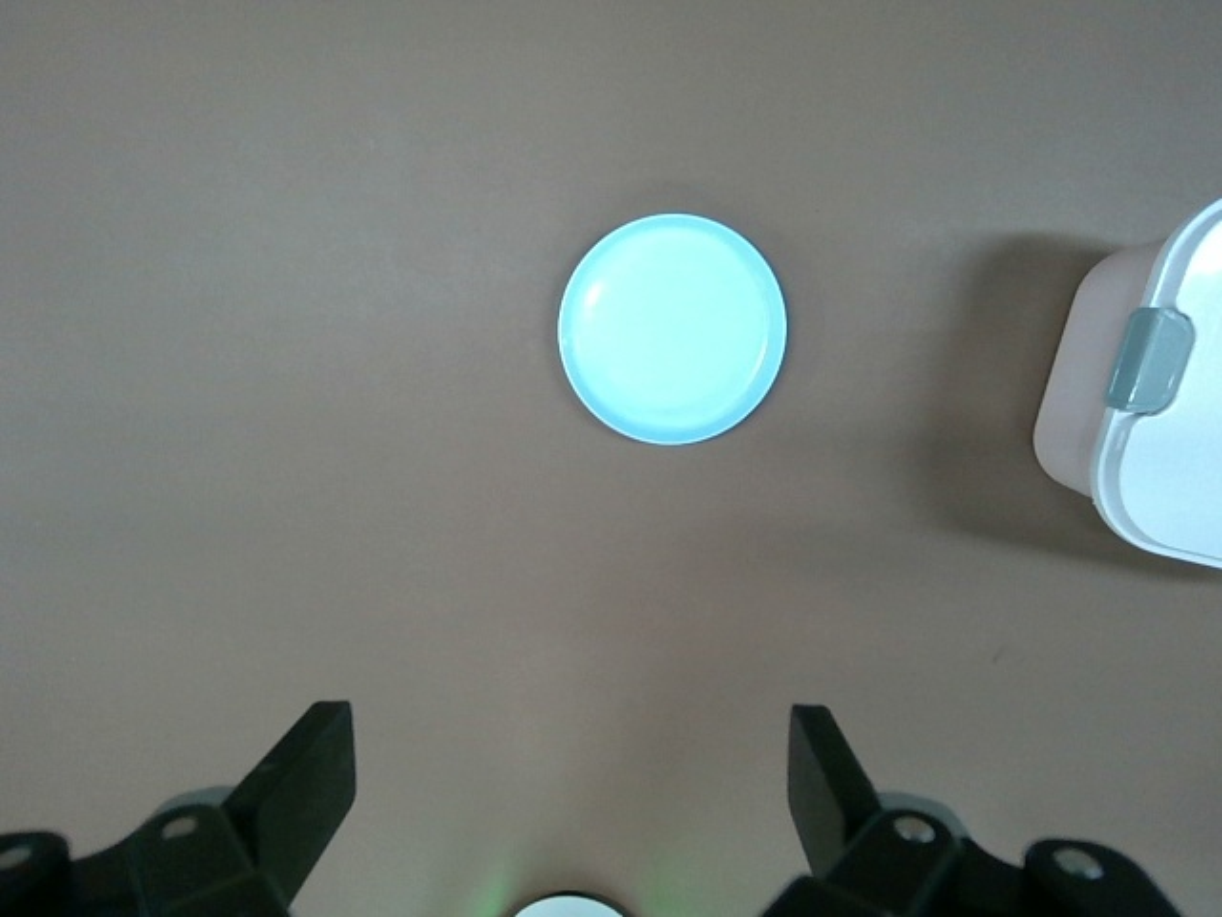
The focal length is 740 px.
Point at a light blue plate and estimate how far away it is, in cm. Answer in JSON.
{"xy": [673, 329], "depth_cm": 61.5}
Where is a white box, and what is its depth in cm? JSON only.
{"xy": [1146, 411], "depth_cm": 46.6}
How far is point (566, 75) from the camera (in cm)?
58.8
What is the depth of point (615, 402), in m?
0.63
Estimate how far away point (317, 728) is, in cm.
13.6
